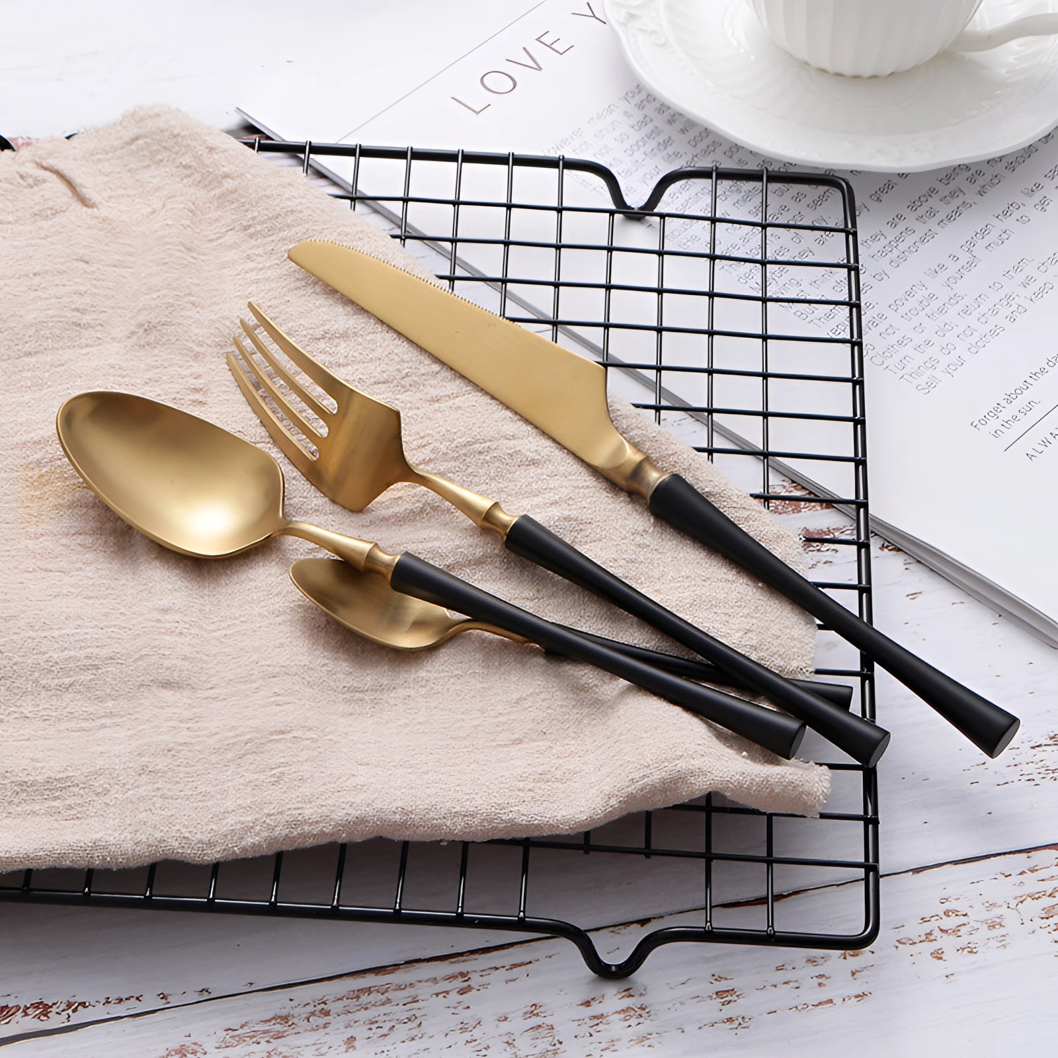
- What's the depth of the black matte handle near [599, 656] in this frame (cm)?
= 38.9
- How far does the gold knife lie from the point of view of this shot (cm)?
= 41.8
- what depth is point [311, 768] at
[cm]
= 38.5
- What is the depth value of the gold spoon near [246, 513] (cm)?
= 41.6
- depth from camera for the gold fork
[cm]
= 41.8
- How far from the camera would you say point [285, 686] is (cm)?
= 39.6
